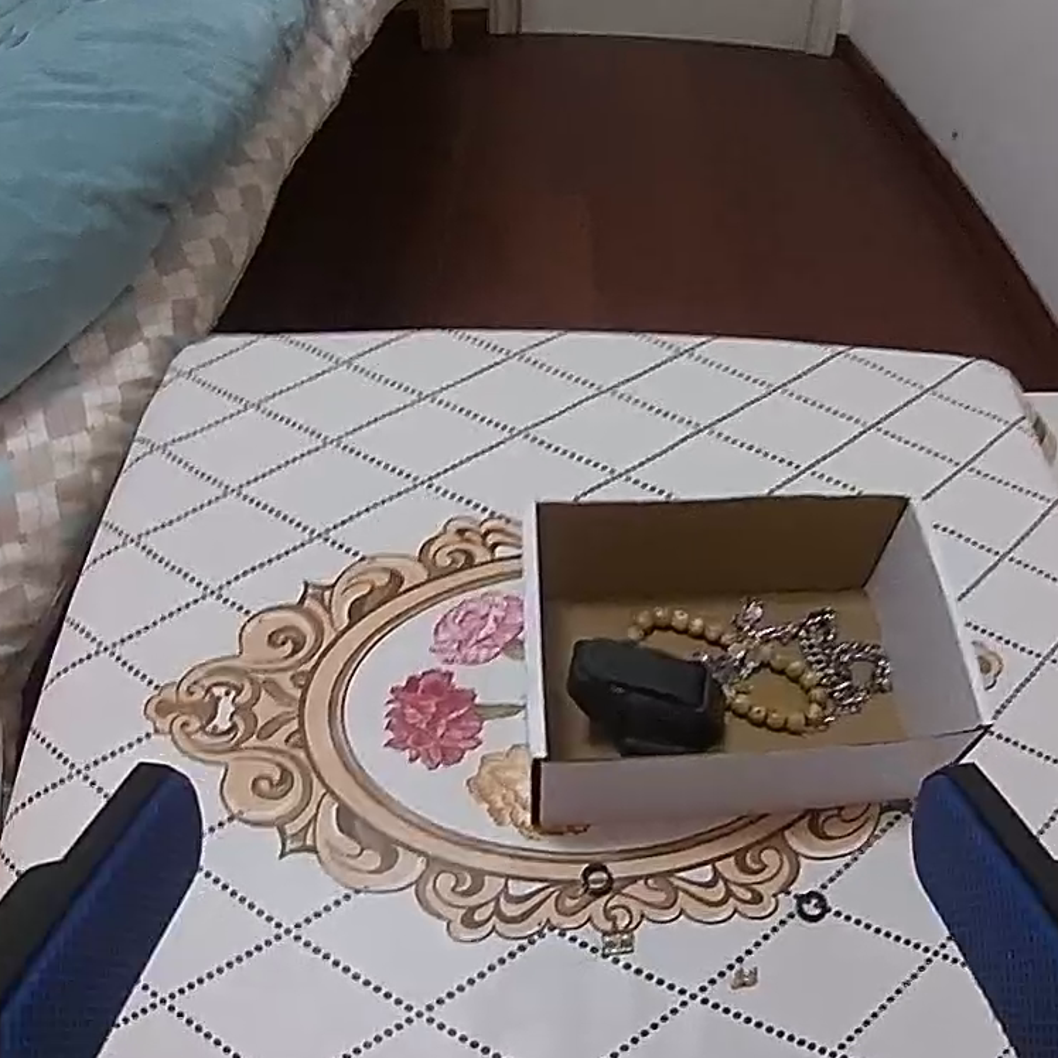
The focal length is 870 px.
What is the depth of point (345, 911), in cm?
31.6
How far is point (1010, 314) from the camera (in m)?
1.317
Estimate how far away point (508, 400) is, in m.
0.502
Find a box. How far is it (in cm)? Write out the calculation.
Position in the image: (603, 560)
Edge pixels: (746, 498), (763, 812)
Span in pixels = √((763 - 746)² + (812 - 498)²) = 314 px
Real span ≈ 13.4 cm
Distance from the camera = focal length × real span / span in pixels = 870 × 13.4 / 314 = 37.1 cm
